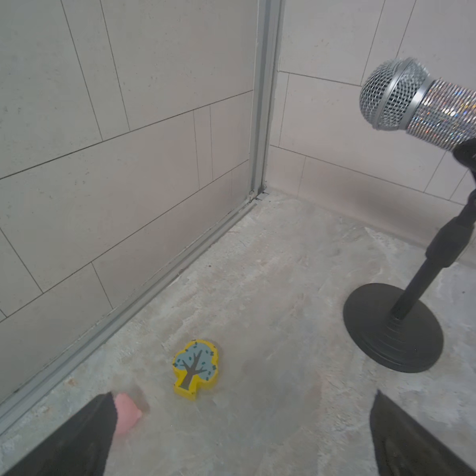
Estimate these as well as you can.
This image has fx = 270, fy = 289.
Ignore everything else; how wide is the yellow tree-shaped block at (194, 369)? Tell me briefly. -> Close to 4.6cm.
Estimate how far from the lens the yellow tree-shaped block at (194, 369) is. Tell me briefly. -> The yellow tree-shaped block at (194, 369) sits about 27.1cm away.
